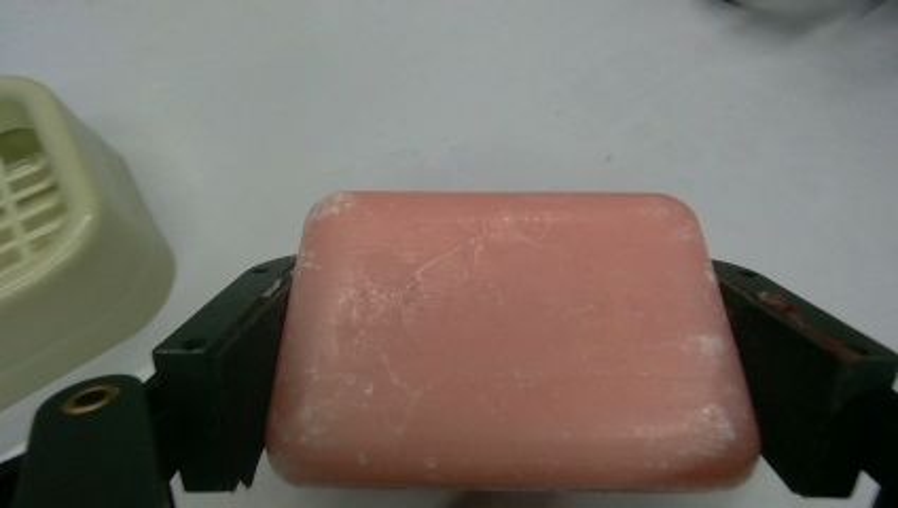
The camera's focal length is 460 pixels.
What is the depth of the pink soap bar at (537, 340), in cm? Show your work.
Actual size ≈ 7.1 cm
Endpoints: (285, 338), (734, 343)
Size in pixels = √((734 − 285)² + (343 − 338)²) = 449 px
Distance = focal length × actual size ÷ size in pixels = 460 × 7.1 ÷ 449 = 7.3 cm
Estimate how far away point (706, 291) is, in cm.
7.5
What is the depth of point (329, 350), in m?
0.072
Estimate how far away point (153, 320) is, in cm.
13.2
